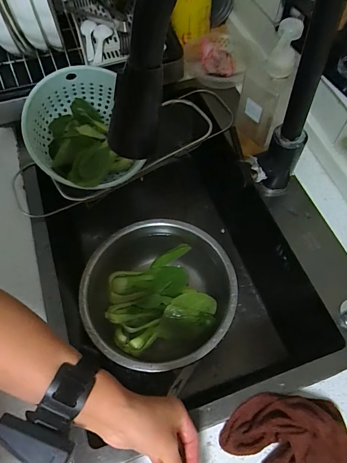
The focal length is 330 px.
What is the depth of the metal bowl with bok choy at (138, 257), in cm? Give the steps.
Opposite edges: (78, 296), (238, 296)
Actual span ≈ 29.1 cm
Span in pixels = 238 - 78 = 160 px
Distance from the camera = focal length * actual span / span in pixels = 330 * 29.1 / 160 = 60.0 cm
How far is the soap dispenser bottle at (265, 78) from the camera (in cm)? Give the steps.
Opposite edges: (296, 18), (245, 155)
Actual span ≈ 21.3 cm
Span in pixels = sqrt((296 - 245)^2 + (155 - 18)^2) = 146 px
Distance from the camera = focal length * actual span / span in pixels = 330 * 21.3 / 146 = 48.1 cm
